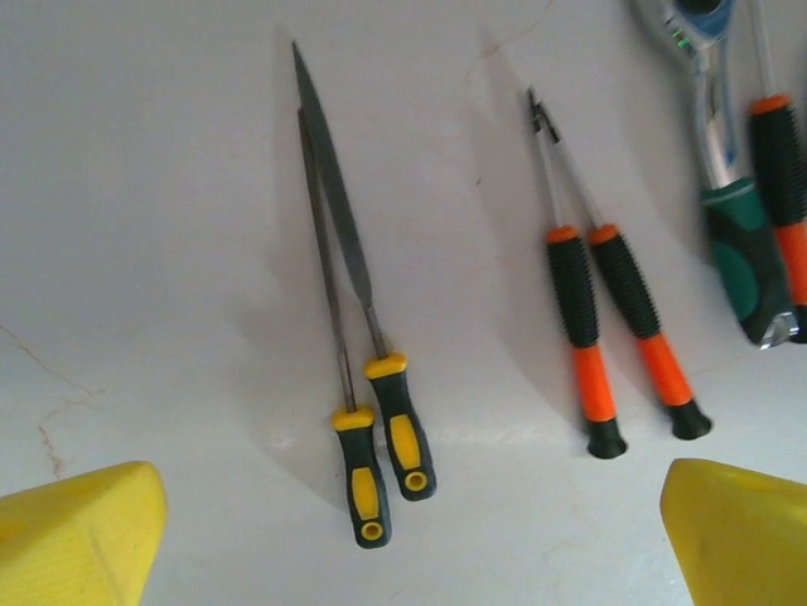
### Sliding the orange-collared screwdriver near (772, 120) straight sideways out of the frame, which way is the longer trip, left or right?
left

### Suppose the orange-collared screwdriver near (772, 120) stays put and the twin screwdriver near (614, 259) is blown toward it. Would the twin screwdriver near (614, 259) drift to the right in the photo?
yes

